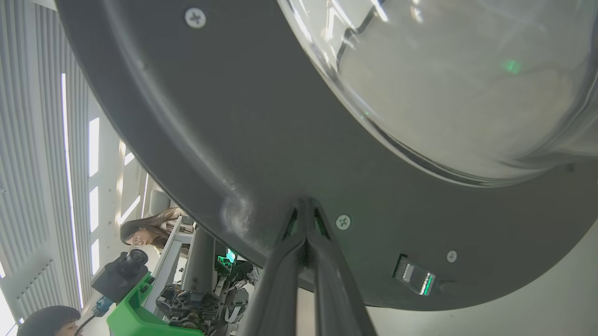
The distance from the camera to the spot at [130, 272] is 0.193 m.
